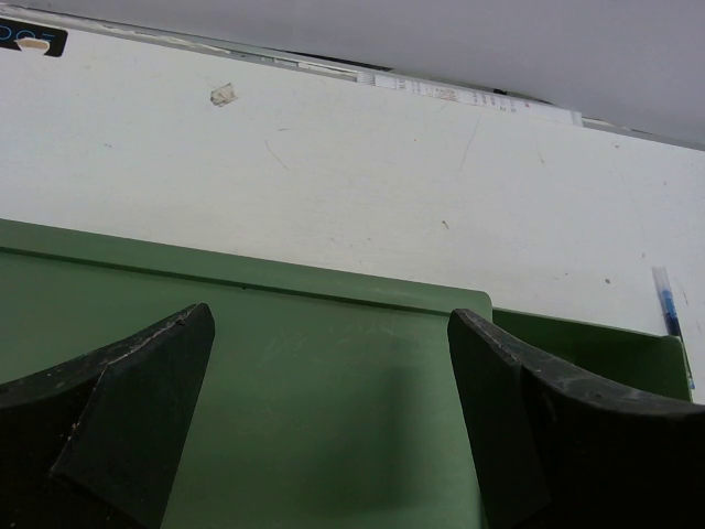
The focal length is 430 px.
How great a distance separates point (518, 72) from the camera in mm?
540

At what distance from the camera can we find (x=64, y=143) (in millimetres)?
385

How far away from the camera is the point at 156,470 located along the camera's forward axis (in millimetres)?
110

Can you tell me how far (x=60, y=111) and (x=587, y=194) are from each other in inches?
22.85

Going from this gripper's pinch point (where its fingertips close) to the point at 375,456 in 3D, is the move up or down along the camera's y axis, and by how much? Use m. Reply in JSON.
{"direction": "down", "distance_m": 0.050}

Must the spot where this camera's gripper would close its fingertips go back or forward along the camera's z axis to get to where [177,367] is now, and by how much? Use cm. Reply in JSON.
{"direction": "back", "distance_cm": 2.7}

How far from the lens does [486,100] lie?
0.550m

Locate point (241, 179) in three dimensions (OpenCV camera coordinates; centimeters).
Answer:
(-9.9, -8.6, 41.8)

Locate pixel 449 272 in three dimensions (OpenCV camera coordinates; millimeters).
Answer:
(108, 4, 441)

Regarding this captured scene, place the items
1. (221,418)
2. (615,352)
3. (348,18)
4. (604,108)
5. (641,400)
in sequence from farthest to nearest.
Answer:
(604,108), (348,18), (615,352), (221,418), (641,400)

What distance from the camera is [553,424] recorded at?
7.5 cm

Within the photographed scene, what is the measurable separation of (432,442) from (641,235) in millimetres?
509

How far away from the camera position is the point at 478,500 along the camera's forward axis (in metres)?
0.158

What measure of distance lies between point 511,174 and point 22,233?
48.6 cm

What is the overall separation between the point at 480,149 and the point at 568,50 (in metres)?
0.159

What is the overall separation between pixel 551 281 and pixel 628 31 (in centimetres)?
29.8

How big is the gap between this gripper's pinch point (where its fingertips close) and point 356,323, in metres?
0.021

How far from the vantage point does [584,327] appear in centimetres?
21.7

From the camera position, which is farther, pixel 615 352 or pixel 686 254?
pixel 686 254

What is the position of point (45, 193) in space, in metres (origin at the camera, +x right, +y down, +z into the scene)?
(-0.256, -0.064, 0.367)

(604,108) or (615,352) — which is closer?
(615,352)

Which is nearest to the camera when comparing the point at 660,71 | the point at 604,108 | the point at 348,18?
the point at 348,18

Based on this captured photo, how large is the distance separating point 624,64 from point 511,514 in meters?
0.613

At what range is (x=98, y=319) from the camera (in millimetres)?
144

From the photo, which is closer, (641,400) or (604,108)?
(641,400)

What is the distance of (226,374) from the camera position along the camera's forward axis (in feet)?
0.491

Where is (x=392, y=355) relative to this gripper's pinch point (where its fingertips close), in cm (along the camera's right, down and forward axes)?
(2.4, 1.7, 1.8)
